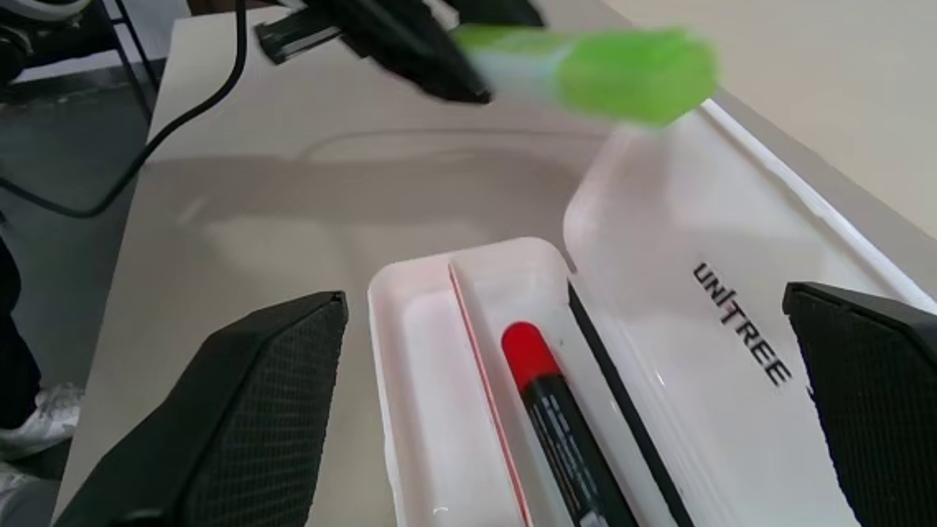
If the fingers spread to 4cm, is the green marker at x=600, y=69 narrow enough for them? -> Yes
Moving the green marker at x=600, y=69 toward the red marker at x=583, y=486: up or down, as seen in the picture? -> down
